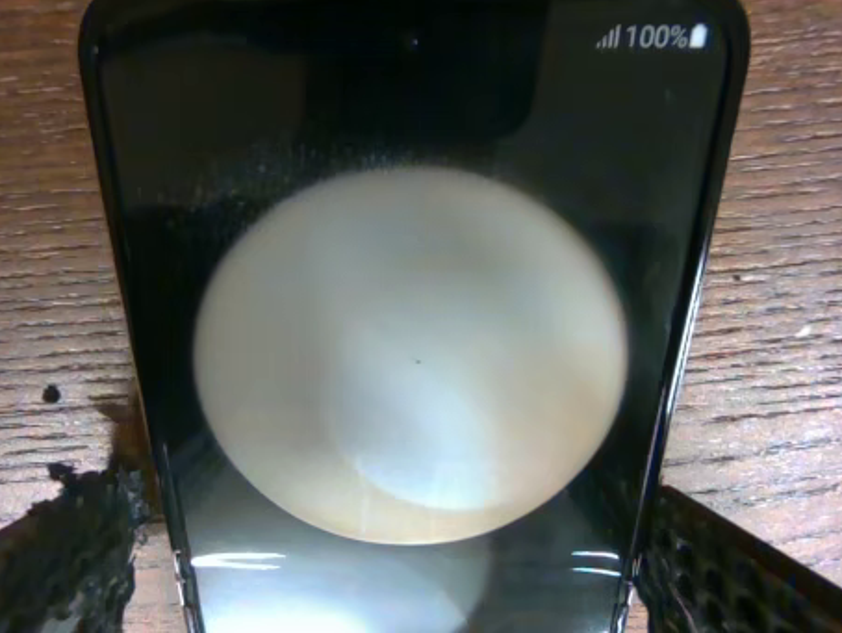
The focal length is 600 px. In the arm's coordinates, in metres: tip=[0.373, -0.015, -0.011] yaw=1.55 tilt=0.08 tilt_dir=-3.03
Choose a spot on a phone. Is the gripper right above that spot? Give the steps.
Phone: at (414, 147)
Spot straight below the gripper: (390, 513)
Gap right in the picture ≈ 0.002 m
Gap up in the picture ≈ 0.057 m
Picture right, in the arm's axes = (cos(yaw), sin(yaw)) = (cos(1.55), sin(1.55)) = (0.021, 1.000)
Picture up, in the arm's axes = (-sin(yaw), cos(yaw)) = (-1.000, 0.021)
Move = gap right · picture right + gap up · picture up = 0.002 · (0.021, 1.000) + 0.057 · (-1.000, 0.021) = (-0.057, 0.003) m
New position = tip + move = (0.373, -0.015) + (-0.057, 0.003) = (0.316, -0.012) m
Length of the move = √((-0.057)² + 0.003²) = 0.057 m
Lined up (within 0.02 m)? 0.057 ≥ 0.02, so no
